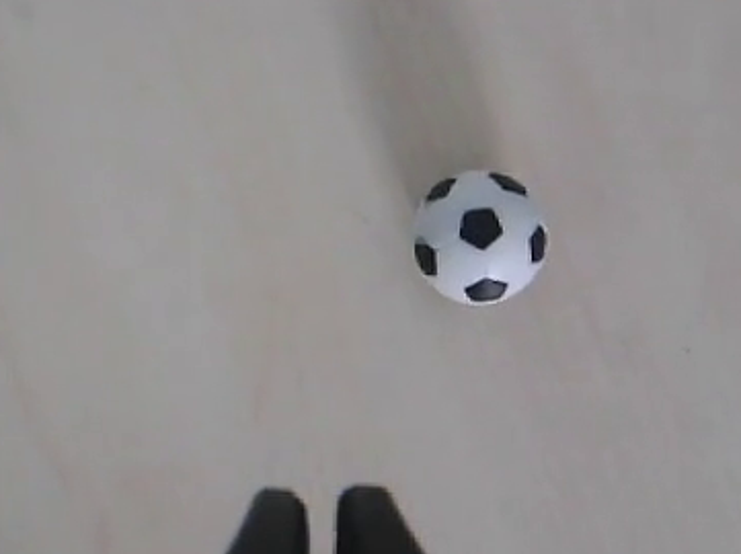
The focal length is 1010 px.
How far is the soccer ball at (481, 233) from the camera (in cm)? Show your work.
Real span ≈ 3.4 cm
Endpoints: (481, 171), (481, 304)
Span in pixels = 304 - 171 = 133 px
Distance = focal length × real span / span in pixels = 1010 × 3.4 / 133 = 25.8 cm
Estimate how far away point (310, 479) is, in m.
0.287
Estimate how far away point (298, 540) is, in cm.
10.4
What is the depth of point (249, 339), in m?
0.288
